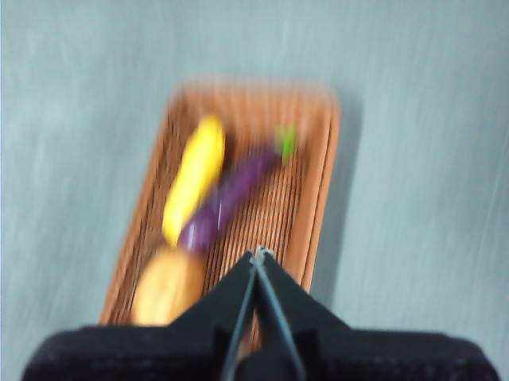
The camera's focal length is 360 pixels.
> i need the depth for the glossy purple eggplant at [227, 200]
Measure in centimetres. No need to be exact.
34 cm
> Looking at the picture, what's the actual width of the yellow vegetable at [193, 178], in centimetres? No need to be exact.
4 cm
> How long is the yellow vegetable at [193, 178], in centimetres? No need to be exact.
15 cm
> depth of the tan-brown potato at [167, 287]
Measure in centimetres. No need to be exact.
32 cm
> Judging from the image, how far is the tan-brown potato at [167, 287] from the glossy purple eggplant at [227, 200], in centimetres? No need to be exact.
10 cm
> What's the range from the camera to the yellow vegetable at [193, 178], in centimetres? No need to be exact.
37 cm
